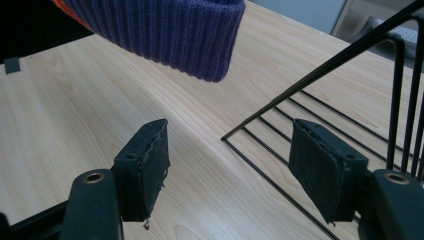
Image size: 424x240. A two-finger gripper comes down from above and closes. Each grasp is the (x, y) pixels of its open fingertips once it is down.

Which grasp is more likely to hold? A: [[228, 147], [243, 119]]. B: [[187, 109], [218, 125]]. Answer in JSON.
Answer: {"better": "A", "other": "misses"}

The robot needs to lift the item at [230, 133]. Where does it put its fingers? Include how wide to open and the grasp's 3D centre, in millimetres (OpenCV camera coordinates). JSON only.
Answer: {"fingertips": [[226, 150], [248, 118]], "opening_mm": 56, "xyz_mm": [32, 17, 264]}

